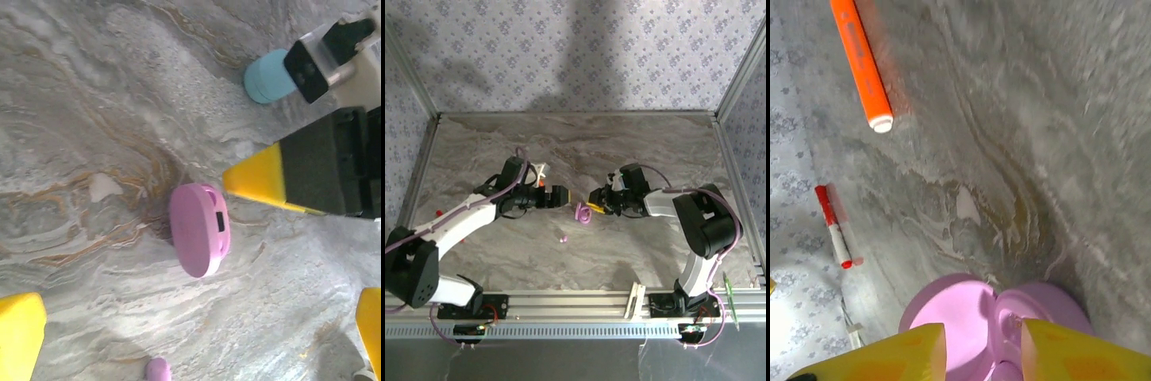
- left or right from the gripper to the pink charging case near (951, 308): Left
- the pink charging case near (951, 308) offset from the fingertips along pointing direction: 27 millimetres
